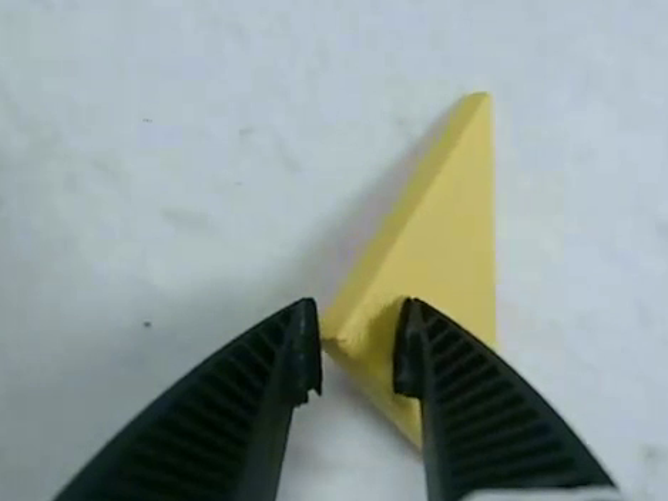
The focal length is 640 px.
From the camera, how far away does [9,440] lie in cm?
16.4

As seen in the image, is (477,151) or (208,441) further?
(477,151)

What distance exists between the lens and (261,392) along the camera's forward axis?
0.11 metres

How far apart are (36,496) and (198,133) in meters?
0.10

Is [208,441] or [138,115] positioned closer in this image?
[208,441]

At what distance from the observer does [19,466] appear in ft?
0.54

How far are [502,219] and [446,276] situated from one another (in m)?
0.02

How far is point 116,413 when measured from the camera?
162mm

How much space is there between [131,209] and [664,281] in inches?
5.11

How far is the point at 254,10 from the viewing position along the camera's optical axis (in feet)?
0.51

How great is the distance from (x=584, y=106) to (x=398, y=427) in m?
0.09

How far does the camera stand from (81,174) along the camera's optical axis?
0.525ft

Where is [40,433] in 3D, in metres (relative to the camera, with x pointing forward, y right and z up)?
(0.163, -0.071, -0.045)

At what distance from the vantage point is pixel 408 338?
0.12 metres

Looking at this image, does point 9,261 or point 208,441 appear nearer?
point 208,441

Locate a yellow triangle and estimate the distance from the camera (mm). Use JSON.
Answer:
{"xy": [452, 218], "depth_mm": 144}

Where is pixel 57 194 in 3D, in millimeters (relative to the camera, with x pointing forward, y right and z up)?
(161, -67, 14)

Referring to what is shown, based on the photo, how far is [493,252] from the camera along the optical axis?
0.15 metres
